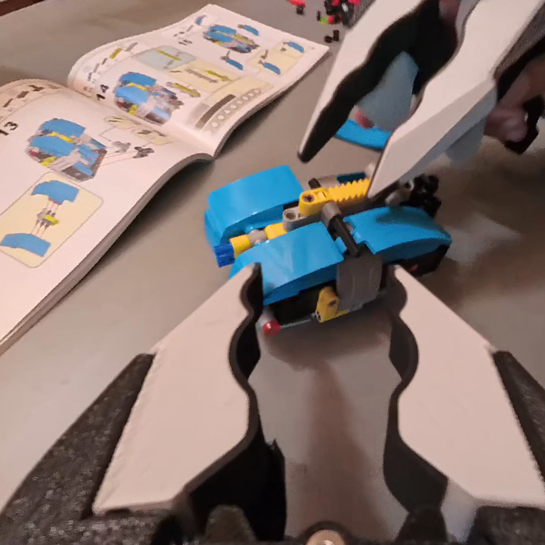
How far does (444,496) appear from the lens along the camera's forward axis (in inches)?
2.32

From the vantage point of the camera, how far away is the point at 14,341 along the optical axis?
0.678 ft

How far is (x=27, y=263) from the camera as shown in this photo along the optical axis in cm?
22.4

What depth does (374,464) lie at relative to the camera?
0.165 m

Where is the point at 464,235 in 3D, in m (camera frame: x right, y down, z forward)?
(0.133, -0.025, 0.247)

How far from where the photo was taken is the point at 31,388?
0.628 feet

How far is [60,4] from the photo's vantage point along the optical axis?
401 millimetres

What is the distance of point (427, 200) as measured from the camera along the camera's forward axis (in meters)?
0.199

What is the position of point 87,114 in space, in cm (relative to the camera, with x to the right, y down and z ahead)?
(-11.2, -9.8, 27.7)

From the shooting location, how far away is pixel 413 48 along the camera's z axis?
19.2 cm

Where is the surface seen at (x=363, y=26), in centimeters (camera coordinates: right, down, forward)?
(4.6, -11.5, 18.8)

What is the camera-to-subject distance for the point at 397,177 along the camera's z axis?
0.161 metres
